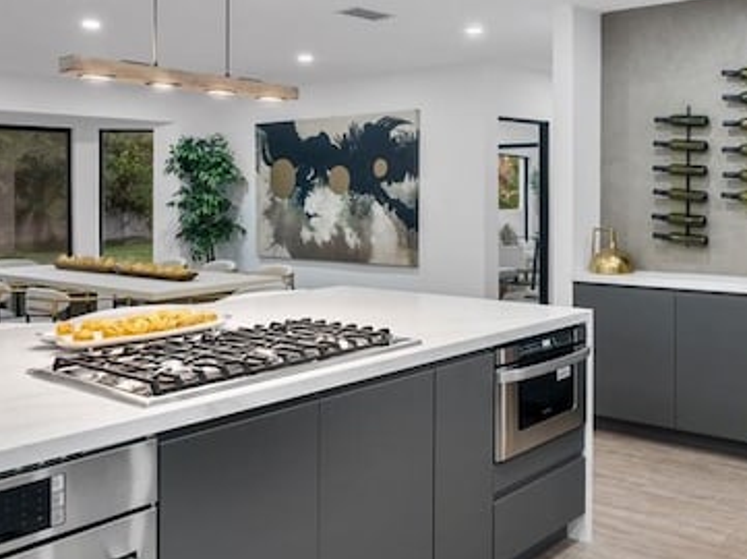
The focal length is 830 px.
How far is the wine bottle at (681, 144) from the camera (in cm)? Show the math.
Opposite edges: (653, 144), (709, 146)
True span: about 33.8 cm
Span in the image = sqrt((709 - 653)^2 + (146 - 144)^2) = 56 px
Distance from the camera = focal length * true span / span in the image = 830 * 33.8 / 56 = 501.0 cm
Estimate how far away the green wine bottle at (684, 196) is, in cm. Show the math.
Opposite edges: (653, 192), (708, 197)
True span: about 33.5 cm
Span in the image = sqrt((708 - 653)^2 + (197 - 192)^2) = 55 px
Distance from the camera = focal length * true span / span in the image = 830 * 33.5 / 55 = 505.5 cm
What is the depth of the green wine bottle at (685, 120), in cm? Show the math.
Opposite edges: (653, 120), (709, 120)
True span: about 33.6 cm
Span in the image = 709 - 653 = 56 px
Distance from the camera = focal length * true span / span in the image = 830 * 33.6 / 56 = 498.0 cm
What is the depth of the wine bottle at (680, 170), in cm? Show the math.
Opposite edges: (652, 168), (708, 171)
True span: about 33.8 cm
Span in the image = sqrt((708 - 652)^2 + (171 - 168)^2) = 56 px
Distance from the camera = focal length * true span / span in the image = 830 * 33.8 / 56 = 501.0 cm
